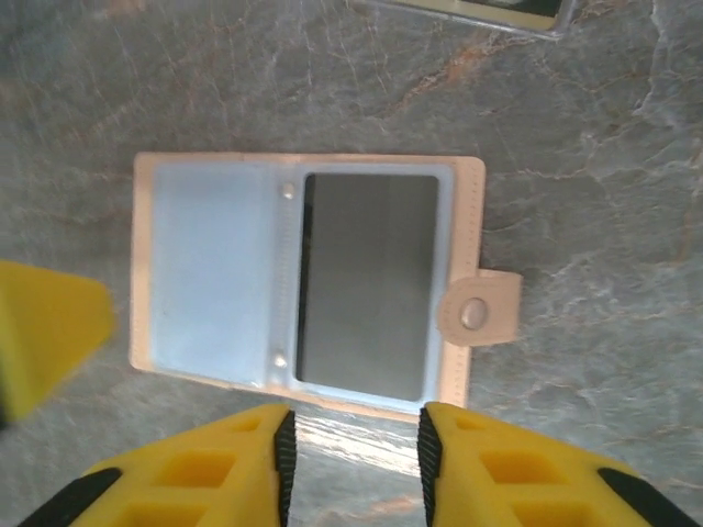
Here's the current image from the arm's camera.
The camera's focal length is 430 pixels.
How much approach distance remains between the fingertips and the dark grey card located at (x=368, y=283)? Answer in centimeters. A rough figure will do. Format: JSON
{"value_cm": 8}
